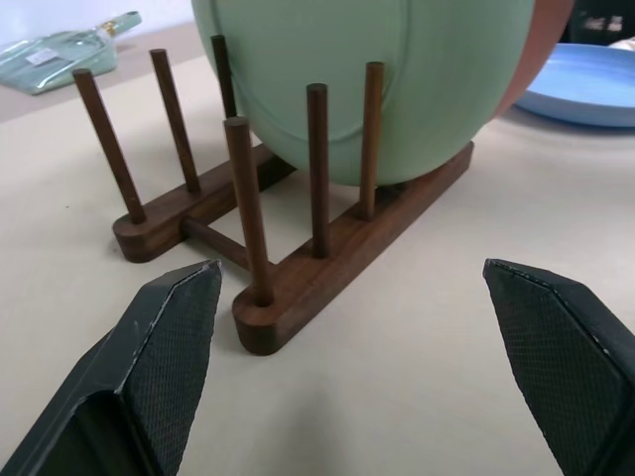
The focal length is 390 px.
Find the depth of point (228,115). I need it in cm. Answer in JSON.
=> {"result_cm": 23}
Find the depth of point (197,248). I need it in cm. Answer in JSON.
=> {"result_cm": 22}
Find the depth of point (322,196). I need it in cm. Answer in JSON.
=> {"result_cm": 16}
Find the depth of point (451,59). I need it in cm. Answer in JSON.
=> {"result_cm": 15}
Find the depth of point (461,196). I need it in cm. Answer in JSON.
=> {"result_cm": 25}
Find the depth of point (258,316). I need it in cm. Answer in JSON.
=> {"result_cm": 16}
